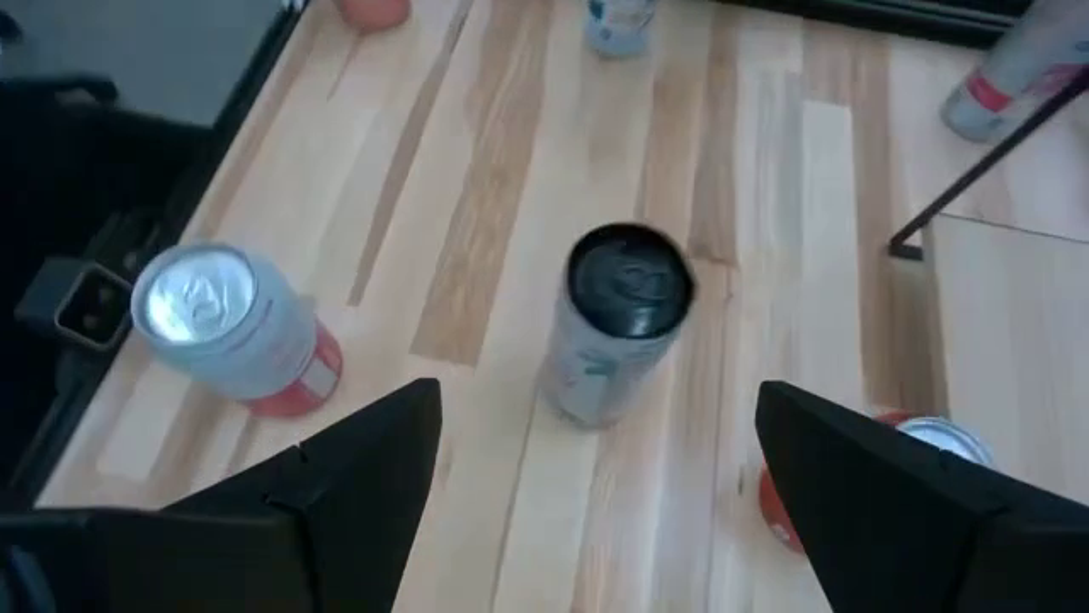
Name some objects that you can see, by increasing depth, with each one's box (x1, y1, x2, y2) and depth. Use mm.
- silver can with black top: [539, 223, 696, 427]; 225 mm
- white and red can: [131, 243, 342, 415]; 247 mm
- white and red can: [941, 0, 1089, 141]; 403 mm
- black metal rod: [888, 70, 1089, 259]; 421 mm

